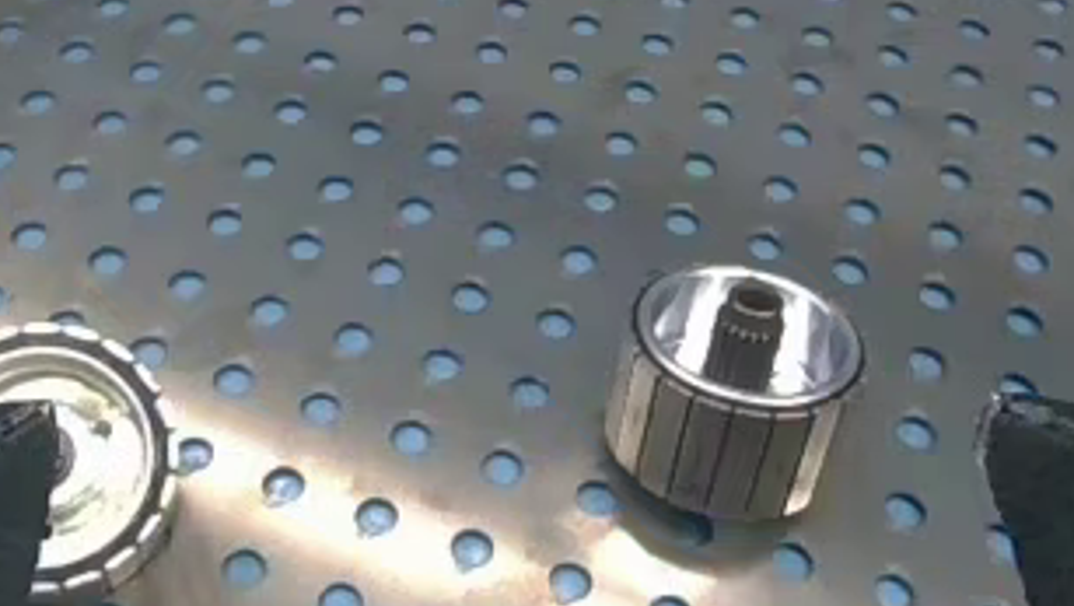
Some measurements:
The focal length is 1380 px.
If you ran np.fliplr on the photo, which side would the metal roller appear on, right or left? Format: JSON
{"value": "left"}

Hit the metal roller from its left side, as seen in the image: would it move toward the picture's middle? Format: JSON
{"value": "no"}

